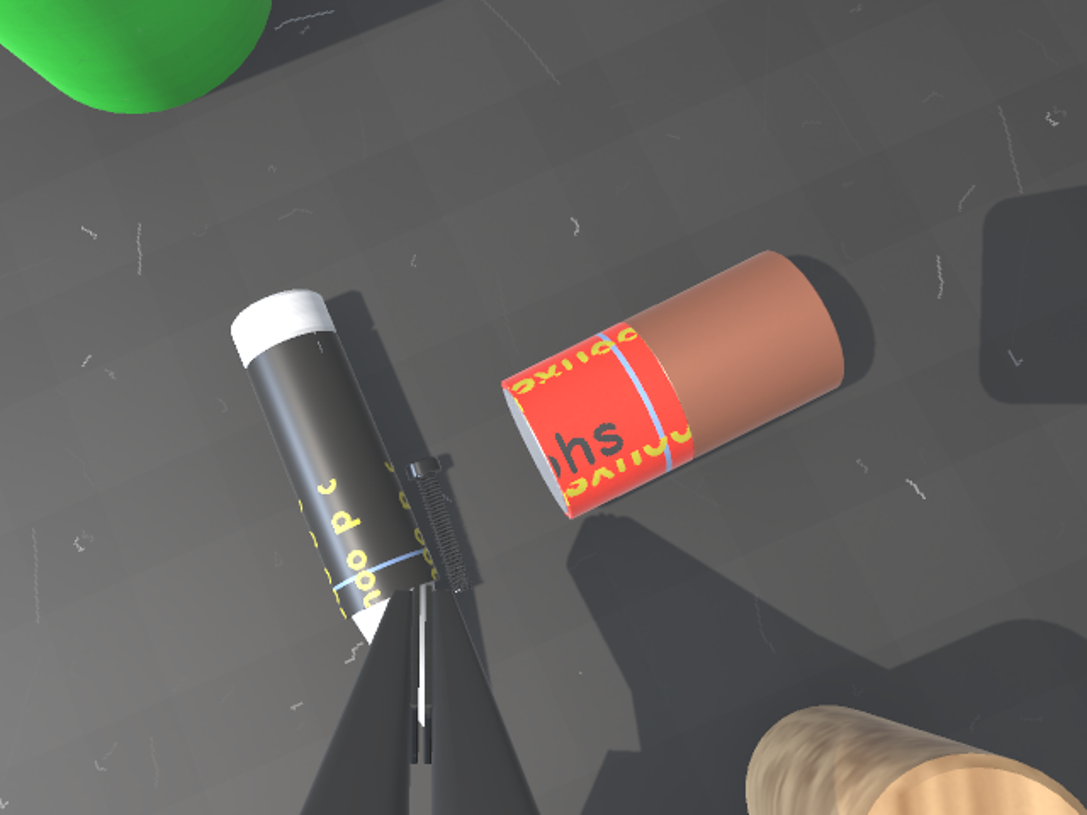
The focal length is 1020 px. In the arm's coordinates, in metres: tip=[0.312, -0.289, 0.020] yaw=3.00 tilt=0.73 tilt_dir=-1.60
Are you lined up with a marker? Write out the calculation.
Marker: at (333, 459)
Where the gripper would land if lowered straight down: (447, 609)
Error right in the image ~ -0.019 m
Error up in the image ~ 0.024 m
Image right, in the arm's axes = (cos(yaw), sin(yaw)) = (cos(3.00), sin(3.00)) = (-0.990, 0.141)
Image up, in the arm's axes = (-sin(yaw), cos(yaw)) = (-0.141, -0.990)
Move = error right * image right + error up * image up = -0.019 * (-0.990, 0.141) + 0.024 * (-0.141, -0.990) = (0.015, -0.026) m
Goal = tip + move = (0.312, -0.289) + (0.015, -0.026) = (0.327, -0.315) m
Length of the move = sqrt(0.015**2 + (-0.026)**2) = 0.030 m
Lined up (within 0.02 m)? 0.030 >= 0.02, so no
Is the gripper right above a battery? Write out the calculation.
Battery: at (675, 381)
Where the gripper would land if lowered straight down: (447, 609)
Error right in the image ~ 0.036 m
Error up in the image ~ 0.035 m
Image right, in the arm's axes = (cos(yaw), sin(yaw)) = (cos(3.00), sin(3.00)) = (-0.990, 0.141)
Image up, in the arm's axes = (-sin(yaw), cos(yaw)) = (-0.141, -0.990)
Move = error right * image right + error up * image up = 0.036 * (-0.990, 0.141) + 0.035 * (-0.141, -0.990) = (-0.041, -0.030) m
Goal = tip + move = (0.312, -0.289) + (-0.041, -0.030) = (0.271, -0.319) m
Length of the move = sqrt((-0.041)**2 + (-0.030)**2) = 0.051 m
Lined up (within 0.02 m)? 0.051 >= 0.02, so no
